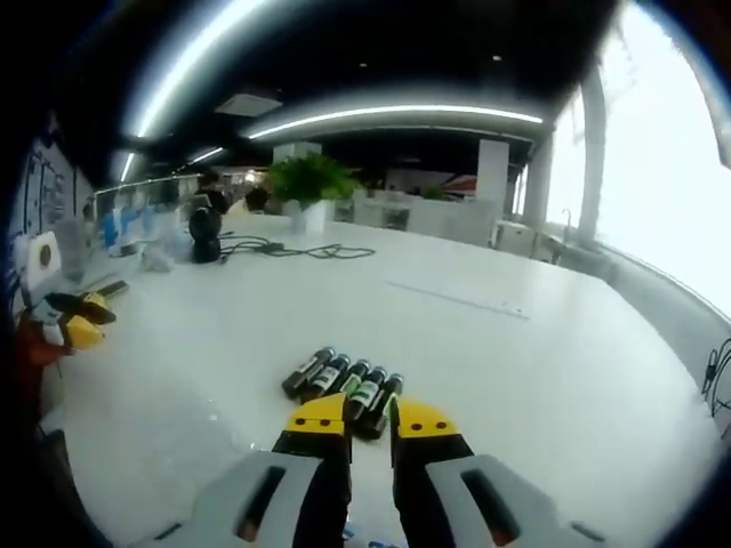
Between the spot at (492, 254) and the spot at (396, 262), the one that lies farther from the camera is the spot at (492, 254).
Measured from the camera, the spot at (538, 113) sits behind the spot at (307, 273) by 82.1 inches.
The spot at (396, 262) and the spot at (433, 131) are 199.4 inches apart.
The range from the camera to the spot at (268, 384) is 7.9 inches.
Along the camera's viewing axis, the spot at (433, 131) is 172.9 inches out.
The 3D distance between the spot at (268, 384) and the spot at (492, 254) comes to 33.8 inches.
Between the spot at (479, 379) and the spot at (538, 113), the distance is 177.4 inches.
